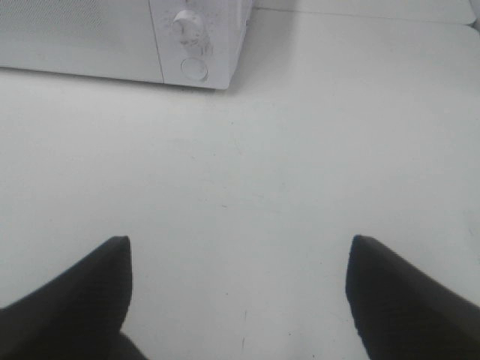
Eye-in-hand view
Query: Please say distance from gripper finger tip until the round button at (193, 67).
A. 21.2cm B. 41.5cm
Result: B
